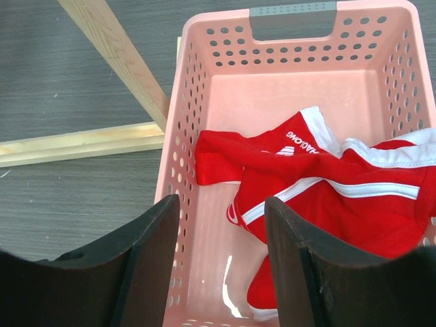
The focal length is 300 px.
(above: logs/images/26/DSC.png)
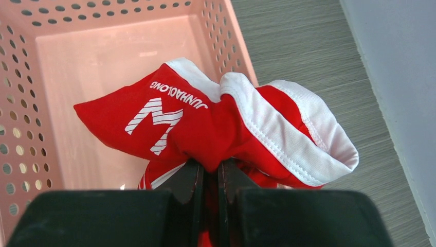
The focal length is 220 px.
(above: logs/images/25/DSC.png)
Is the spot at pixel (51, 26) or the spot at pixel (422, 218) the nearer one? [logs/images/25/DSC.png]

The spot at pixel (51, 26).

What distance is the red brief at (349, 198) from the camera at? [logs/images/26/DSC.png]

About 19.9 centimeters.

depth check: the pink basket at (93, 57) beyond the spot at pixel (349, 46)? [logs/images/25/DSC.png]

No.

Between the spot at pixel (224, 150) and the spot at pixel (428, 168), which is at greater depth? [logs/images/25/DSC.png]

The spot at pixel (428, 168).

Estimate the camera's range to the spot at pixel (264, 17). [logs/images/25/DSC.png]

About 31.0 centimeters.

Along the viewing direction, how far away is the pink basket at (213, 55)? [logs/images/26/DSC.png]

About 33.2 centimeters.

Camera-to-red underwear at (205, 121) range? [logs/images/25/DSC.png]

About 11.1 centimeters.

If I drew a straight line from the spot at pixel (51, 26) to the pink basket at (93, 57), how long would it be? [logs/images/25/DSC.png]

About 4.9 centimeters.

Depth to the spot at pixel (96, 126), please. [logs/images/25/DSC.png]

About 12.8 centimeters.

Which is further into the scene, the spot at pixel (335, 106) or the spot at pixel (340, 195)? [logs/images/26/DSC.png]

The spot at pixel (335, 106).

